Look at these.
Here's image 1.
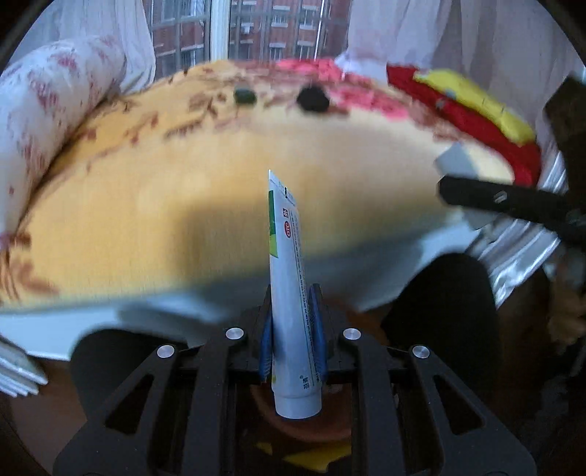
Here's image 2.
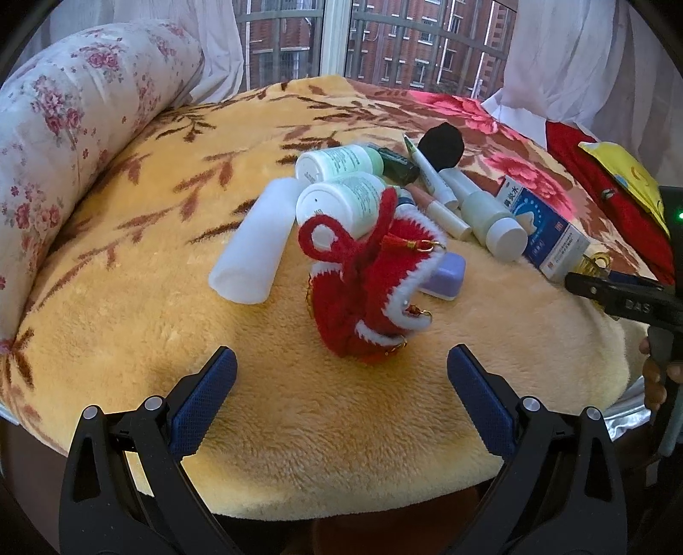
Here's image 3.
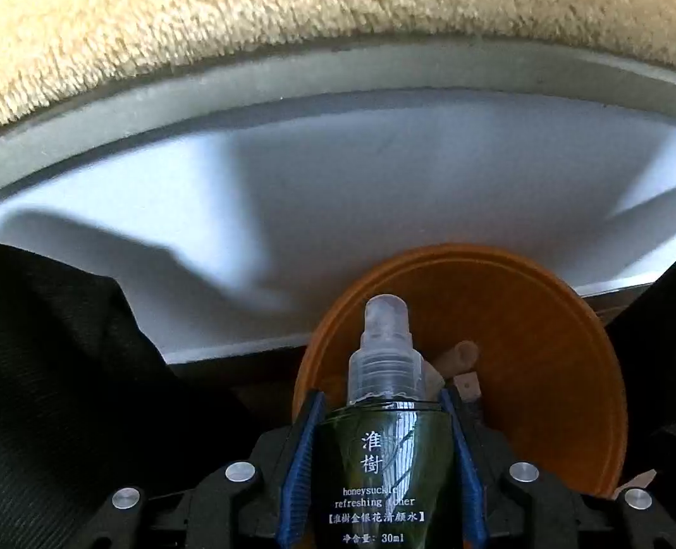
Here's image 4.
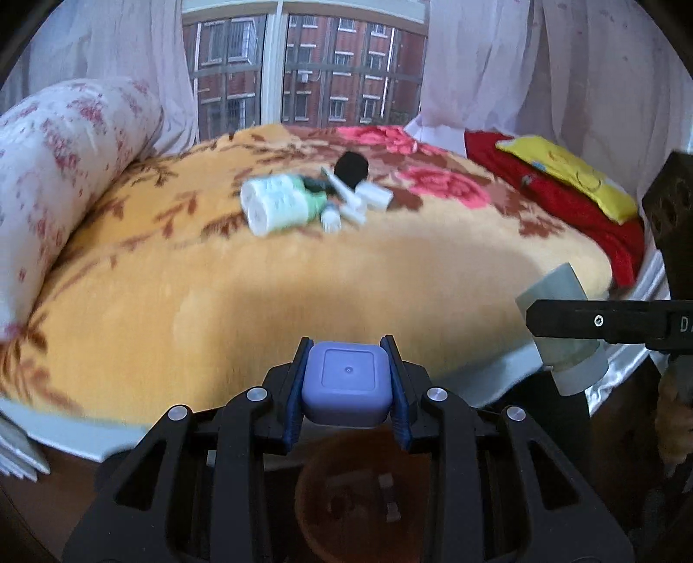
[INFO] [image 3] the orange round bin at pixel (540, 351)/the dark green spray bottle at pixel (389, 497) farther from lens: The orange round bin
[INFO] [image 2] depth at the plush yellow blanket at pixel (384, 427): 4.0 inches
